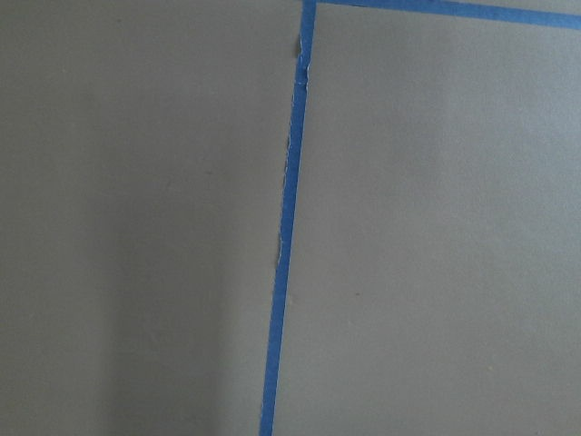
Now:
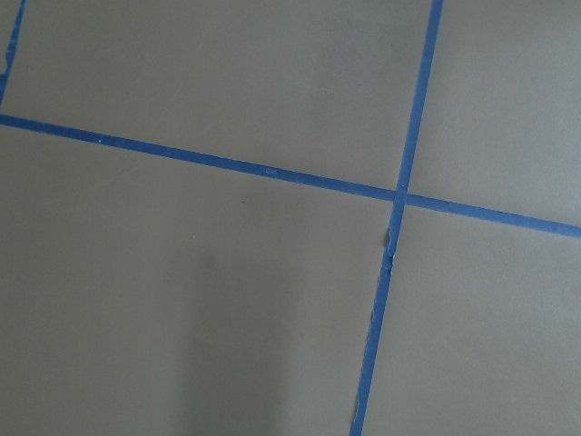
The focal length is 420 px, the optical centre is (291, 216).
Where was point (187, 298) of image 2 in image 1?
[68, 145]
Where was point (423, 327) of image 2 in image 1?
[348, 148]
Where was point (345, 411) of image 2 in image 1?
[268, 253]
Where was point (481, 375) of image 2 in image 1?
[417, 195]
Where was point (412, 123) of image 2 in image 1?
out of view
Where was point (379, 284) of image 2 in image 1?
[294, 104]
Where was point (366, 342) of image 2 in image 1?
[284, 173]
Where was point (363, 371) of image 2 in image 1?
[284, 205]
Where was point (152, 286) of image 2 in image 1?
[25, 136]
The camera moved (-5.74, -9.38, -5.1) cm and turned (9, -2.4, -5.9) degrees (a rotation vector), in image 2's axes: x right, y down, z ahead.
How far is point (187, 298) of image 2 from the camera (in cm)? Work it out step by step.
In image 1: (68, 145)
Lens distortion: small
With the camera's turn undone = (68, 145) rotated by (-9, 2.4, 5.9) degrees = (99, 192)
Disparity in y = 192 − 298 = -106 px
Pixels from centre = 192 − 216 = -24 px
Depth = (focal length × move down − pixels from centre × move ahead) / disparity = (420 × (-9.38) − (-24) × (-5.1)) / (-106) = (-3939.6 − 122.4) / (-106) = -4062 / (-106) = 38.3 cm
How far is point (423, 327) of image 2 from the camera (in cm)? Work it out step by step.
In image 1: (348, 148)
Lens distortion: small
With the camera's turn undone = (348, 148) rotated by (-9, 2.4, 5.9) degrees = (369, 221)
Disparity in y = 221 − 327 = -106 px
Pixels from centre = 221 − 216 = 5 px
Depth = (focal length × move down − pixels from centre × move ahead) / disparity = (420 × (-9.38) − 5 × (-5.1)) / (-106) = (-3939.6 − (-25.5)) / (-106) = -3914.1 / (-106) = 36.9 cm
